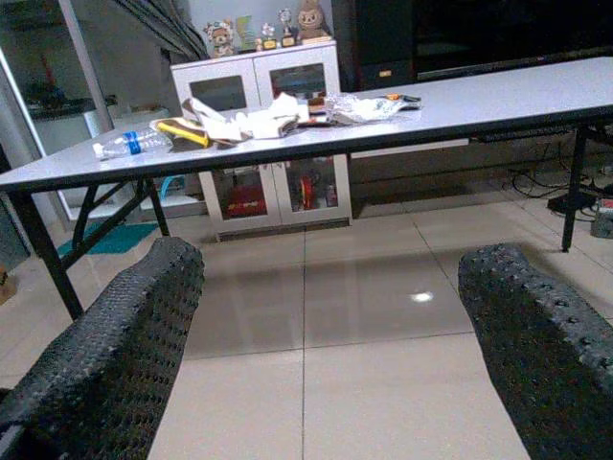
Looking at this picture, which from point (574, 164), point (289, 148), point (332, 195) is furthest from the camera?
point (332, 195)

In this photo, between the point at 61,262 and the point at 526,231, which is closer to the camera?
the point at 61,262

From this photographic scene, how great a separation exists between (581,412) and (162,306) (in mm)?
74

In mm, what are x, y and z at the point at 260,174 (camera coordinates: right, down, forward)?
(-214, -233, 1814)

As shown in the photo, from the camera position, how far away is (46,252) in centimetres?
89.7

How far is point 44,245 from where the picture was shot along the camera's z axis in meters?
0.89

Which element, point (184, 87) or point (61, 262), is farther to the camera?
point (184, 87)

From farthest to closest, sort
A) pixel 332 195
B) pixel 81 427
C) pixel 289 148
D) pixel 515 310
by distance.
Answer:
1. pixel 332 195
2. pixel 289 148
3. pixel 515 310
4. pixel 81 427

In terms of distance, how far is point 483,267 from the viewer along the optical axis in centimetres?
9.2

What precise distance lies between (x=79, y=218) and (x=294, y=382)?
0.72 meters

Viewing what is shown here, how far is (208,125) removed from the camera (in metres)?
0.80

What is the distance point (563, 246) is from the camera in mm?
1486

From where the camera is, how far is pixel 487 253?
98mm

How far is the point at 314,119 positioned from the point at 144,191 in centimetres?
72.3

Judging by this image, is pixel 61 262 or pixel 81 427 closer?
pixel 81 427

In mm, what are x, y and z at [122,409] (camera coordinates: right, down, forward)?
(-29, 30, 62)

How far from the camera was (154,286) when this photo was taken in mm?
73

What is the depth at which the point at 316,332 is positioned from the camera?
1.28 meters

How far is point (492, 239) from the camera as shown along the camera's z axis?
5.377ft

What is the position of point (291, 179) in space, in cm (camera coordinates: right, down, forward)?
(-6.8, -21.4, 184.1)

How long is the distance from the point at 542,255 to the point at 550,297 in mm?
1662

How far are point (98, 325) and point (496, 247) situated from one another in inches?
3.53

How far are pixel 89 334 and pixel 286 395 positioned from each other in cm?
111.2
